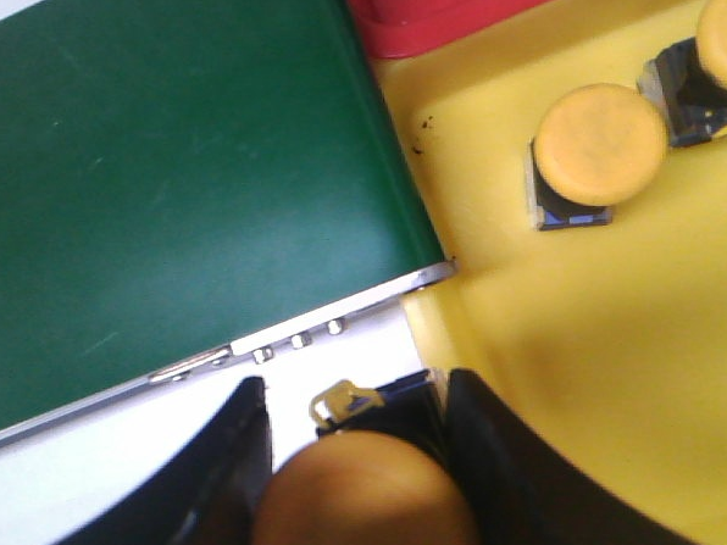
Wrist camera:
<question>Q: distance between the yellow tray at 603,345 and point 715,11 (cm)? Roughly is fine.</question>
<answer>Close to 13 cm.</answer>
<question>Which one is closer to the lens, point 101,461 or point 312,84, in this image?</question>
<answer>The nearer one is point 312,84.</answer>
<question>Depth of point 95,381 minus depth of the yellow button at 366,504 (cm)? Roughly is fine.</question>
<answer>Around 12 cm deeper.</answer>
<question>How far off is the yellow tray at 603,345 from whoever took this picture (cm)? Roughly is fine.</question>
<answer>25 cm or so.</answer>
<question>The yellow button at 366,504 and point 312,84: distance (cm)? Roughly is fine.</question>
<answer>Best guess: 16 cm.</answer>
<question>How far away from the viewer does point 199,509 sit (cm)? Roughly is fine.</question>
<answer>7 cm.</answer>
